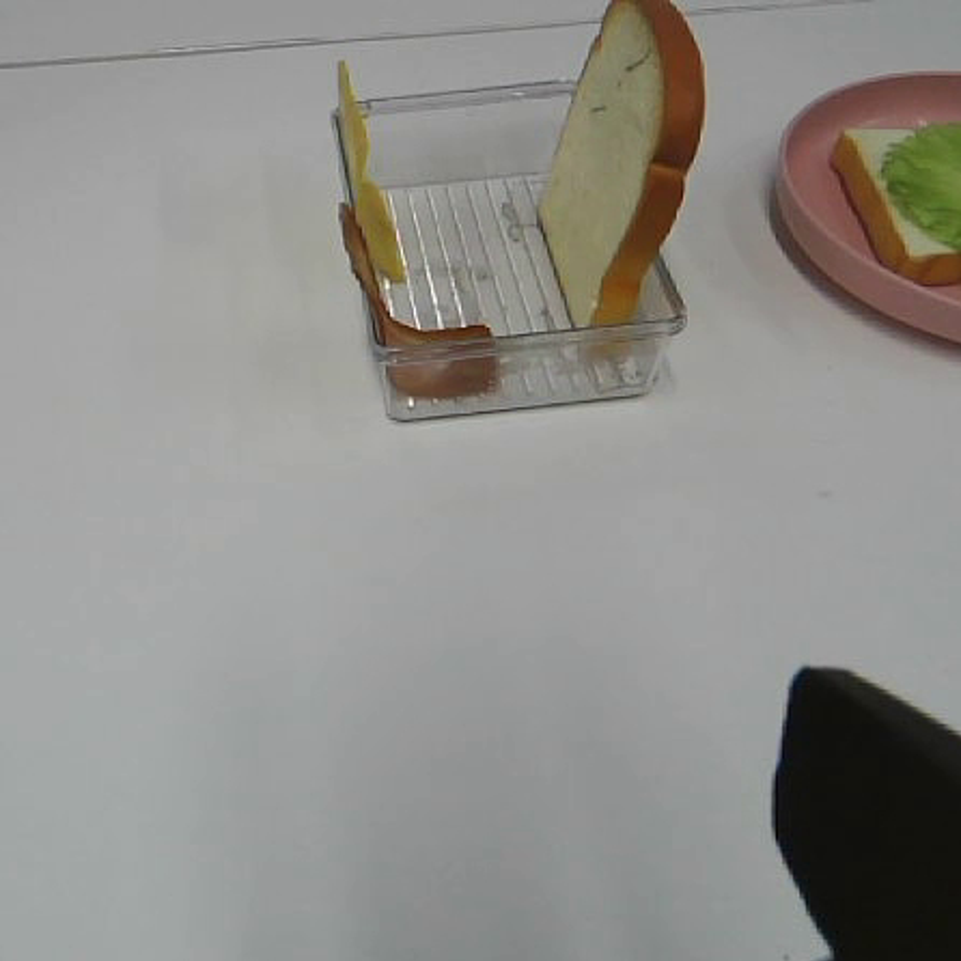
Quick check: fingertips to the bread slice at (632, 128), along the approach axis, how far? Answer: 36 cm
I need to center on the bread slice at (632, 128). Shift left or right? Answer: right
